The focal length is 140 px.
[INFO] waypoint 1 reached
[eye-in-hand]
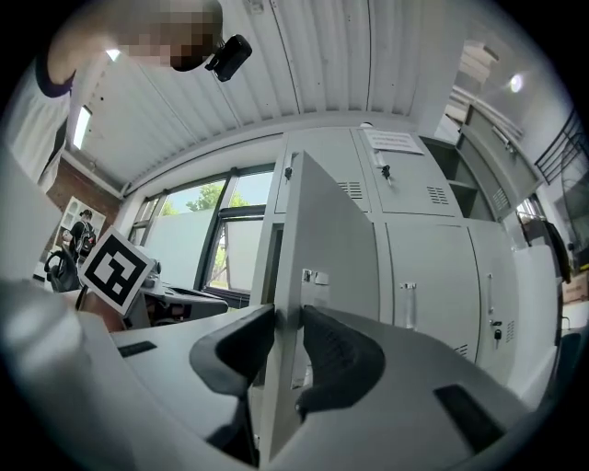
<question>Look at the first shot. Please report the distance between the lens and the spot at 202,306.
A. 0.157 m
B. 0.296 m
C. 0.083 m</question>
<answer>A</answer>
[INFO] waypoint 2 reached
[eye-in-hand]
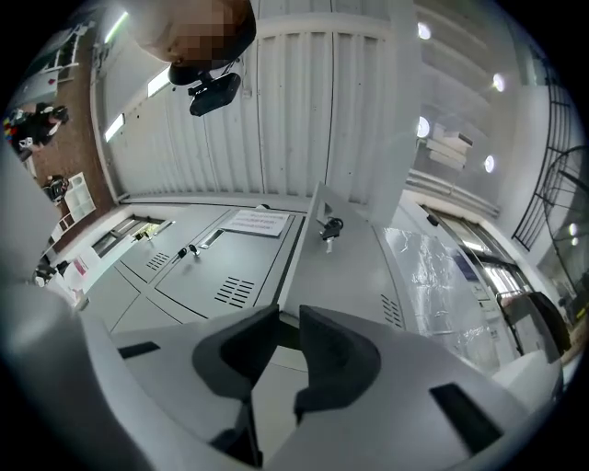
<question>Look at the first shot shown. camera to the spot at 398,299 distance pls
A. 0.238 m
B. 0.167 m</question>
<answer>A</answer>
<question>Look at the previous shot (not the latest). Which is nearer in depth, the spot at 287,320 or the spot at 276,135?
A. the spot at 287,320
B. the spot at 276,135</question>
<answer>A</answer>
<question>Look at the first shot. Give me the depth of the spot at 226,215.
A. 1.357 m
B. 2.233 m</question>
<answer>A</answer>
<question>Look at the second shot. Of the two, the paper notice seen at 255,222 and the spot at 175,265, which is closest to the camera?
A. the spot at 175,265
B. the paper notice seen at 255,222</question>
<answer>A</answer>
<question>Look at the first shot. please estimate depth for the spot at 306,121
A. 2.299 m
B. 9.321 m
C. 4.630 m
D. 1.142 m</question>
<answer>D</answer>
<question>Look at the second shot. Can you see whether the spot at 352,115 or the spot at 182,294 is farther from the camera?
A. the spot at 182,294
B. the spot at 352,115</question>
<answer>B</answer>
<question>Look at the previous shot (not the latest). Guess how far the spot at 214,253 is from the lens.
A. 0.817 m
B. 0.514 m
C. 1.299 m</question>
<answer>C</answer>
